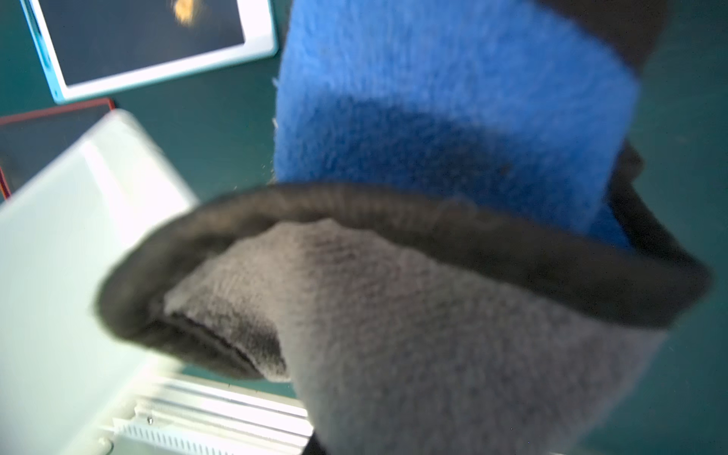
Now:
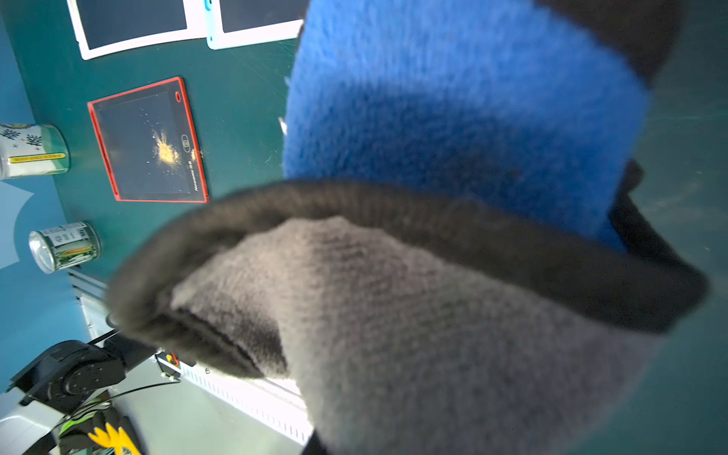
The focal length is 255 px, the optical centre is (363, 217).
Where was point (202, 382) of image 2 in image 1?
[144, 435]
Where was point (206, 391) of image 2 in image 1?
[149, 444]
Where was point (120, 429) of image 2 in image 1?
out of view
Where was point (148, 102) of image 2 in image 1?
[66, 125]
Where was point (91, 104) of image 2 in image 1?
out of view
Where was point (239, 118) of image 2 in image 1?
[183, 144]
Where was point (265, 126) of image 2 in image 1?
[214, 153]
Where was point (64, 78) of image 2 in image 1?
out of view
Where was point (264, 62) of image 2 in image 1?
[210, 90]
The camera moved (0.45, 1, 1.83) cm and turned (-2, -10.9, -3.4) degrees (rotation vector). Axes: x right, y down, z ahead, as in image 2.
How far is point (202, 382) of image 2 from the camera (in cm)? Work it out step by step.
Same point in image 1: (144, 435)
Lens distortion: small, but non-square pixels can throw off triangulation
Estimated depth ≈ 45.7 cm
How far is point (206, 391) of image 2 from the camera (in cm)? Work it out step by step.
Same point in image 1: (149, 444)
Lens distortion: small, but non-square pixels can throw off triangulation
Estimated depth ≈ 46.1 cm
